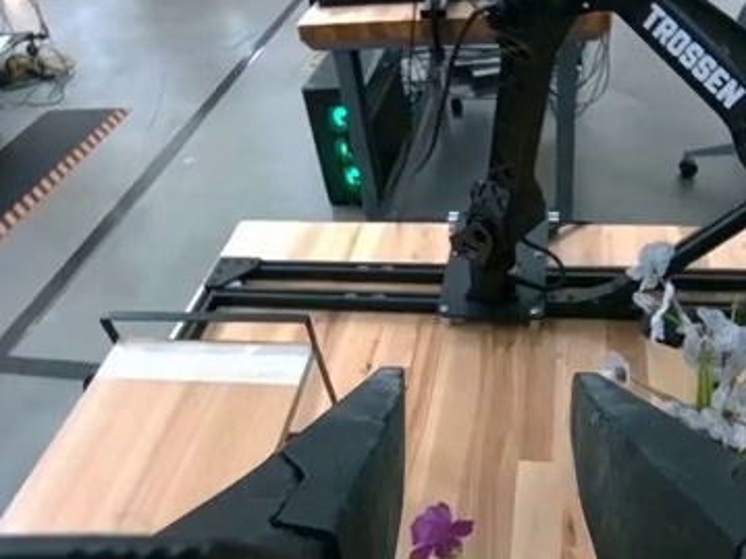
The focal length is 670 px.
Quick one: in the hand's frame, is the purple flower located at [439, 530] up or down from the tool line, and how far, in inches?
down 7 in
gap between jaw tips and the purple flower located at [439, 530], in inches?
11 in
